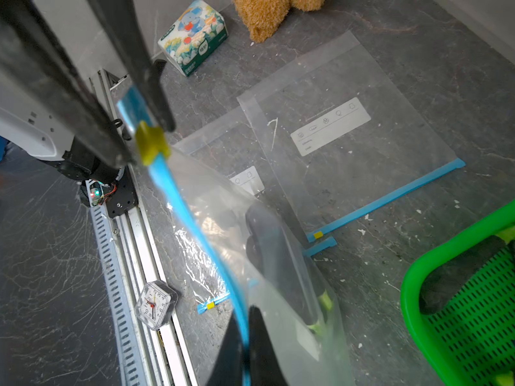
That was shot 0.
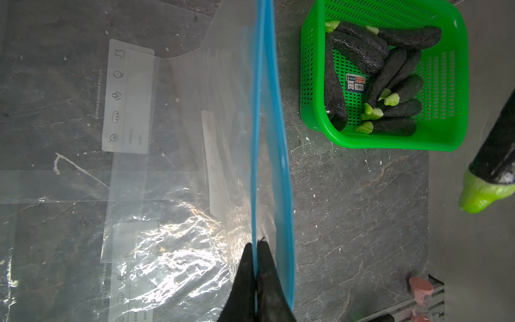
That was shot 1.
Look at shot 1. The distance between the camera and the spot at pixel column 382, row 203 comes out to 16.4in.
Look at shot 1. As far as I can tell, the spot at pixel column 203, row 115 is 11.1in from the camera.
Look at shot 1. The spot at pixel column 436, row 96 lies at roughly 15.5in from the camera.
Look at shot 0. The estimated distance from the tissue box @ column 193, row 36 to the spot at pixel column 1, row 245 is 26.3in.
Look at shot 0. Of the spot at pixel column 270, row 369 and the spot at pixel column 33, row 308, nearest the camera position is the spot at pixel column 270, row 369.
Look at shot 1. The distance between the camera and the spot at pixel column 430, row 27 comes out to 14.2in.
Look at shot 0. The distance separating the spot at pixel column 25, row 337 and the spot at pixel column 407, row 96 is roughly 34.8in.
